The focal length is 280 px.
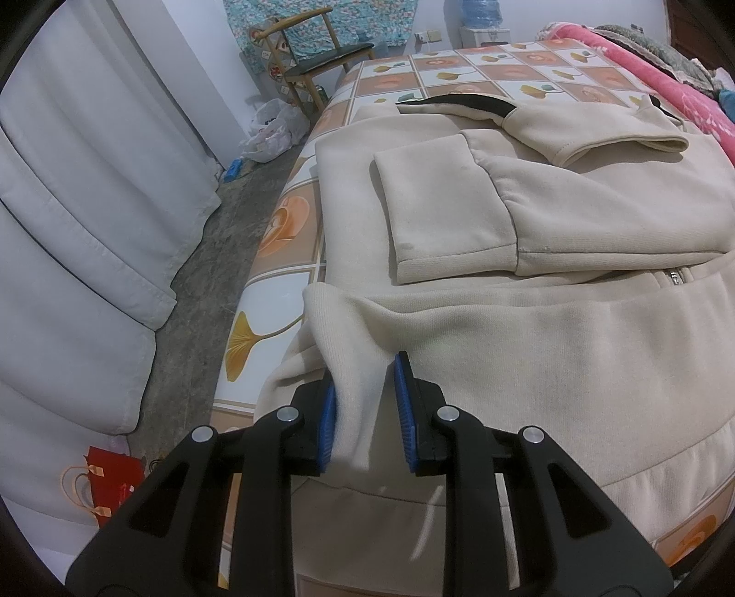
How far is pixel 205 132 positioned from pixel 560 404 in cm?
190.4

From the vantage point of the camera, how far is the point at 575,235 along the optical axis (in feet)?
0.370

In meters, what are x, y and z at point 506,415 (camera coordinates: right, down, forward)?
(0.057, 0.051, 0.101)

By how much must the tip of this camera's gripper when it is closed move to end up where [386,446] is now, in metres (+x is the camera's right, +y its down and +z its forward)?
(0.007, 0.028, -0.025)

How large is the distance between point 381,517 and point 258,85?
215.3cm

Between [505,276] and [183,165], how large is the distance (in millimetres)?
1517

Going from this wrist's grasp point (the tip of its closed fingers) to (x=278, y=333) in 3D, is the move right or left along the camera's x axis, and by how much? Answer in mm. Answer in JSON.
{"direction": "left", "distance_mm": 54}

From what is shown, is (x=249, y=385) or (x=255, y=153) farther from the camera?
(x=255, y=153)

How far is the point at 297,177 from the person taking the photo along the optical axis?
0.823ft

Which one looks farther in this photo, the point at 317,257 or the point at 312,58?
the point at 312,58

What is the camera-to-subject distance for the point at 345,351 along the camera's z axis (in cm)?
11.1

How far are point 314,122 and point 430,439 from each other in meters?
1.750

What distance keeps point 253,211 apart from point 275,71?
1014mm

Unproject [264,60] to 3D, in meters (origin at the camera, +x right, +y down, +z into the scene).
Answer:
(-0.657, -1.461, 1.237)

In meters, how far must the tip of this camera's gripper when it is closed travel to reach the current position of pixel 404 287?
0.043

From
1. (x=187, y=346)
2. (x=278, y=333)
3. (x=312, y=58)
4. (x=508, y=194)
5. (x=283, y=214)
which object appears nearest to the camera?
(x=508, y=194)

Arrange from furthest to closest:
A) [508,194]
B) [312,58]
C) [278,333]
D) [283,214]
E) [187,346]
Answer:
1. [312,58]
2. [187,346]
3. [283,214]
4. [278,333]
5. [508,194]

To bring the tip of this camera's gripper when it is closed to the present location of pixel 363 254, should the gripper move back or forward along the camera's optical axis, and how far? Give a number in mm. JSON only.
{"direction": "forward", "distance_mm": 23}

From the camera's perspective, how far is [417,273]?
5.42 inches

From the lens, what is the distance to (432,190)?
0.159 metres

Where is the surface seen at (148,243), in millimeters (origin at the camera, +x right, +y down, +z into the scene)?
(-963, -218, 949)

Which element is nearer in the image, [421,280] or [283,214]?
[421,280]

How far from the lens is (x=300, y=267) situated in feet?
0.605

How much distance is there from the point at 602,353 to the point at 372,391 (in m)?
0.108

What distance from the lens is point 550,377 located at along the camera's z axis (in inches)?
3.98

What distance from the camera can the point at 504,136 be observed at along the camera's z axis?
0.170 meters

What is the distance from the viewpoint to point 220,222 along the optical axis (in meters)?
1.212
